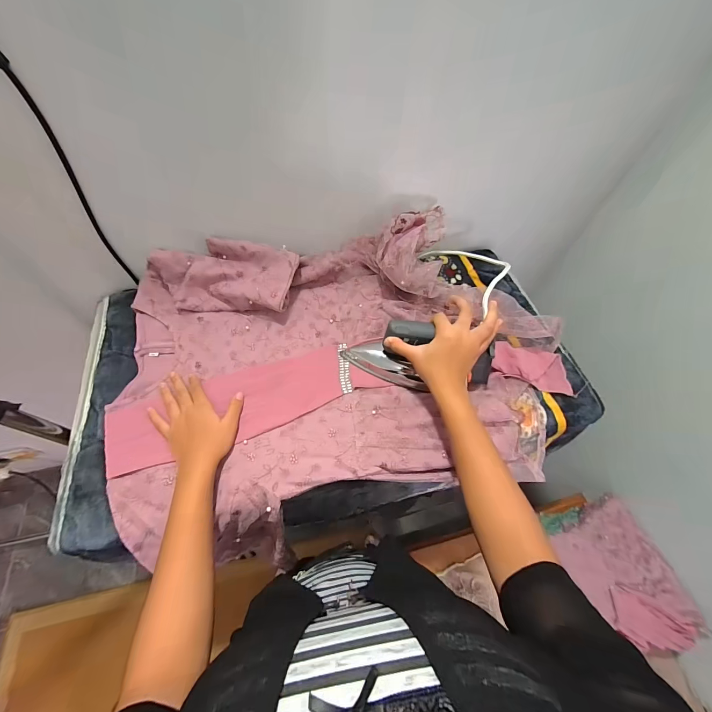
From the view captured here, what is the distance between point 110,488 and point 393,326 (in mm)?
421

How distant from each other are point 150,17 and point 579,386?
28.77 inches

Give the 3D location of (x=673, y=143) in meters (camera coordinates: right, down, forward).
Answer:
(0.547, -0.366, 0.533)

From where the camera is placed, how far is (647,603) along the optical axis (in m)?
0.623

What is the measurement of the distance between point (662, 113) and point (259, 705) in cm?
95.0

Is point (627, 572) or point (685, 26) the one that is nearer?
point (685, 26)

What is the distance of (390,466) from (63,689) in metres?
1.452

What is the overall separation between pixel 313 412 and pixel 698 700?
106.3 cm

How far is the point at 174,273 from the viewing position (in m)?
0.527

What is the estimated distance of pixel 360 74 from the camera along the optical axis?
44.4cm

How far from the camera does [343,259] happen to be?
0.568 metres

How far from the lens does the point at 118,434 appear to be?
419mm

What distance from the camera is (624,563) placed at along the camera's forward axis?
0.670 meters

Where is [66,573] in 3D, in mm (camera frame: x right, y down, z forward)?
(-990, 745, 1060)

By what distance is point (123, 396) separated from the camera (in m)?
0.451

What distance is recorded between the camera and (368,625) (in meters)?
0.204

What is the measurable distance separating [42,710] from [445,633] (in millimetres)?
1575

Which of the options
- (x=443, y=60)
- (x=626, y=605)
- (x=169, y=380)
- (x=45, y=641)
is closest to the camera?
(x=169, y=380)

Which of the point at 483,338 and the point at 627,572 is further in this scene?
the point at 627,572

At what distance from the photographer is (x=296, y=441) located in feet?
1.436

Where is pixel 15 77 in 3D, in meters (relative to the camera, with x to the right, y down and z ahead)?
(-0.348, -0.285, 0.317)

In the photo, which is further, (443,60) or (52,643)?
(52,643)

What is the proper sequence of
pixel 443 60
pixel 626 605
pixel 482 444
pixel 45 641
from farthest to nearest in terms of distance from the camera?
1. pixel 45 641
2. pixel 443 60
3. pixel 626 605
4. pixel 482 444
